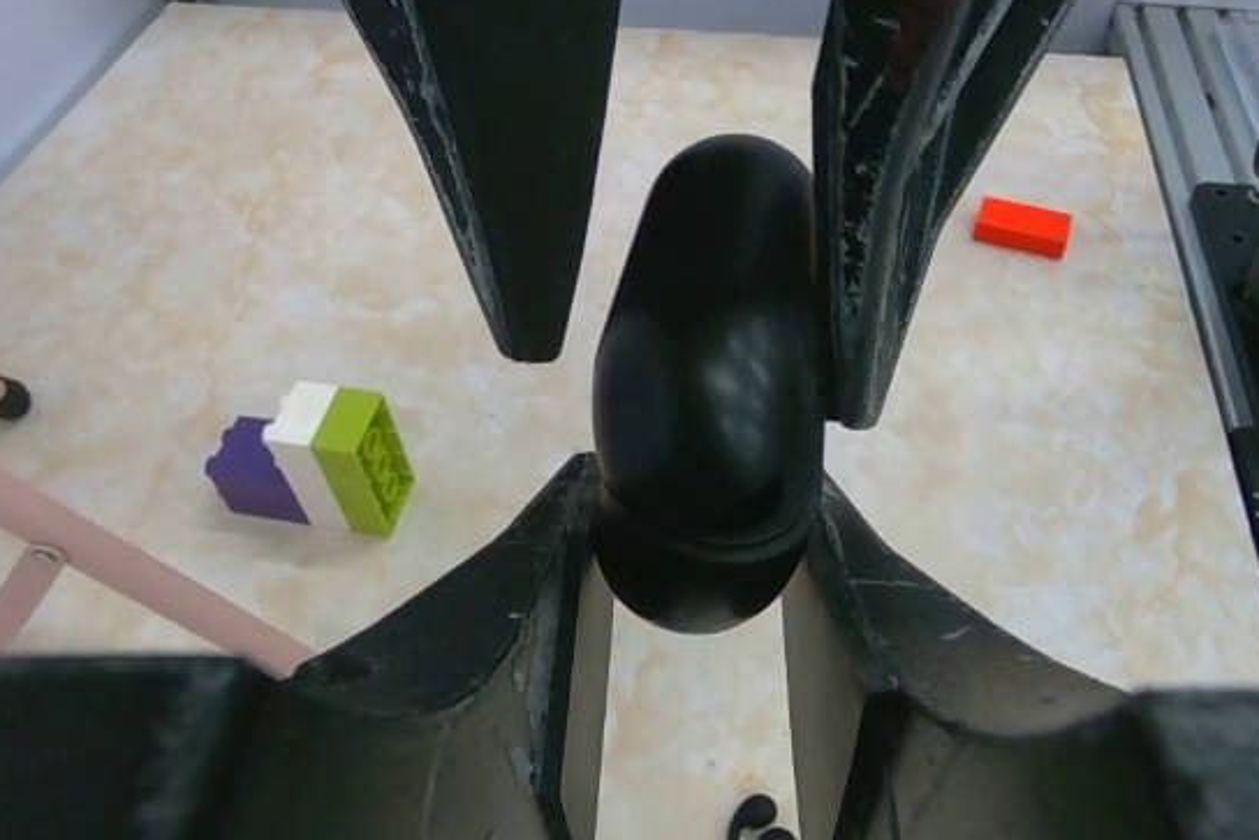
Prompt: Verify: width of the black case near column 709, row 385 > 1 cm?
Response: yes

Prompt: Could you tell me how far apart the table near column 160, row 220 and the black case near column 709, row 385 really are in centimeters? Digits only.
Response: 58.6

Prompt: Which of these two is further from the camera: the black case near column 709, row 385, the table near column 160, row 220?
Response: table

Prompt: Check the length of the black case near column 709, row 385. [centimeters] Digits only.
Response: 6.2

